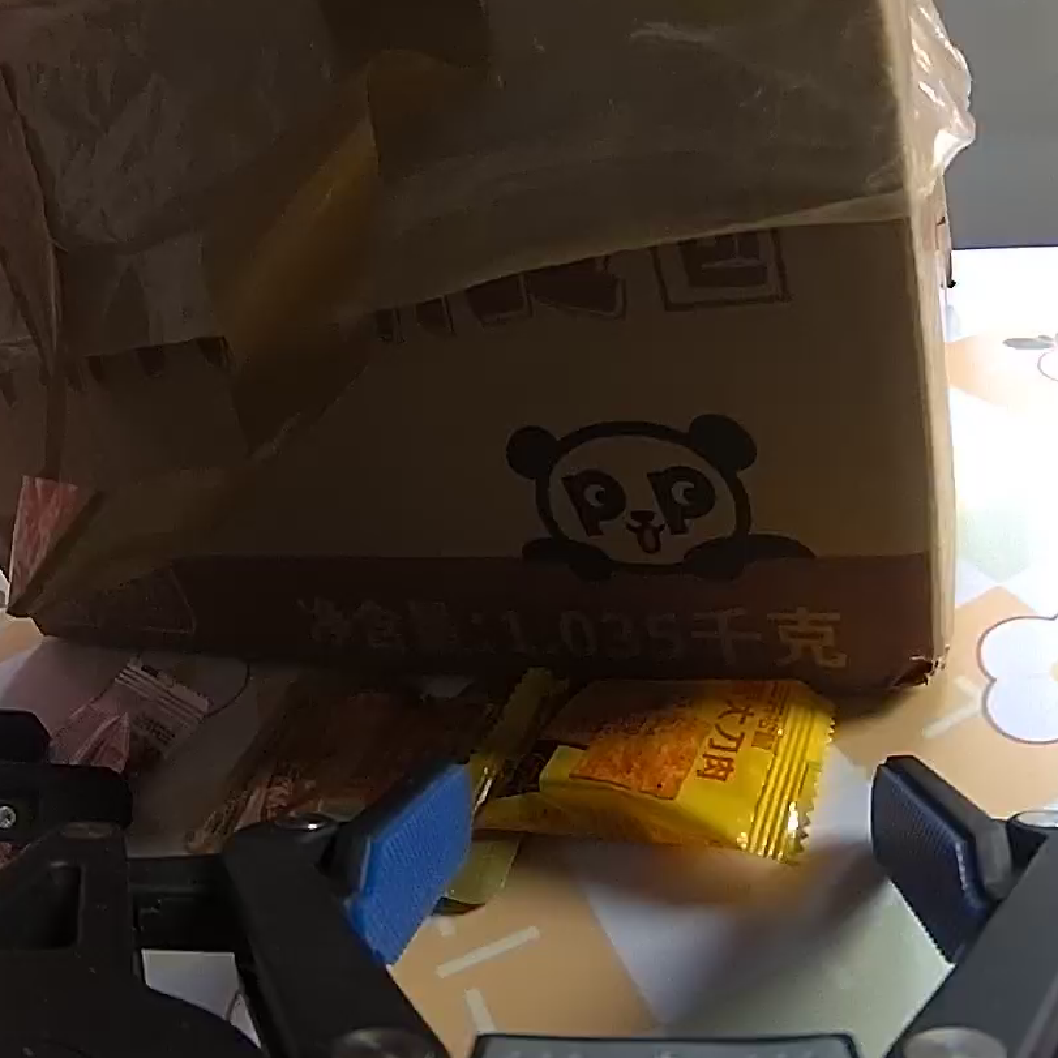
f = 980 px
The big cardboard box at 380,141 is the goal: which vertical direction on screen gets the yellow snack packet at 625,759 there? up
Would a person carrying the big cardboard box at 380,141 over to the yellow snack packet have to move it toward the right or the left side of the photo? right
